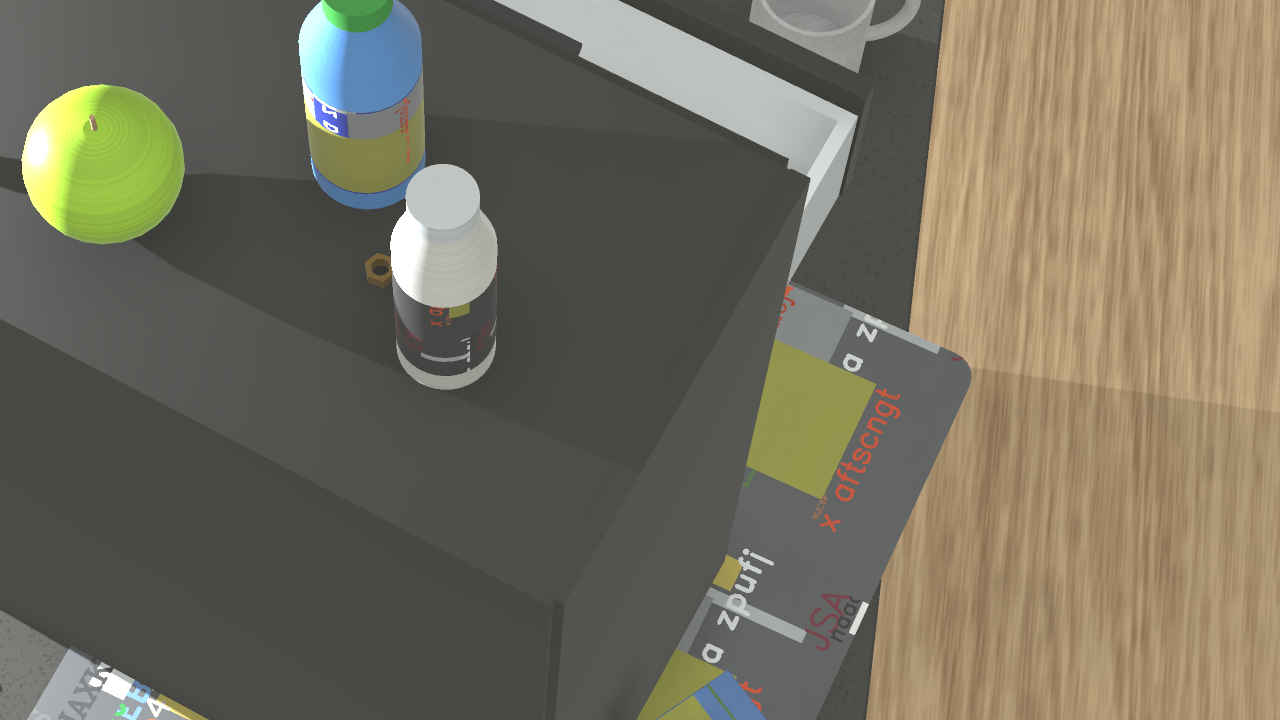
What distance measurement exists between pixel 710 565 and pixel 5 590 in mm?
422

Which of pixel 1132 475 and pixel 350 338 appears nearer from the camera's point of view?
pixel 350 338

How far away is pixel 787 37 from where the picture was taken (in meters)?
1.849

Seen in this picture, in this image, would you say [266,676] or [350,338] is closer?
[350,338]

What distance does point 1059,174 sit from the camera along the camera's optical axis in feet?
8.689

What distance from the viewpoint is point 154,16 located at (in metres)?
1.347

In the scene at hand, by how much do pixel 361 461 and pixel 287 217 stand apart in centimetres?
12.6

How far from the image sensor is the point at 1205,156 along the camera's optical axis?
8.742ft

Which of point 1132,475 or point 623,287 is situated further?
point 1132,475

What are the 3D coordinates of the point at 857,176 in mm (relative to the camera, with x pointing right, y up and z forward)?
(145, 123, 1911)

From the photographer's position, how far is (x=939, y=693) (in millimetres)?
2434

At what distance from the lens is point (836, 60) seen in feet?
6.143

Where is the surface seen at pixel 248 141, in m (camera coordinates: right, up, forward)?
(-0.181, 0.101, 1.322)

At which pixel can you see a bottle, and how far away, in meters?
(444, 280), 1.180 meters

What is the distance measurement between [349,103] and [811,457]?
0.667 metres

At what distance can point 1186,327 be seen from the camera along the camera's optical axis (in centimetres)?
259.0

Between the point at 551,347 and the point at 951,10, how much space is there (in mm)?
1504

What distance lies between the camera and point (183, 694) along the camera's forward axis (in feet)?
5.605
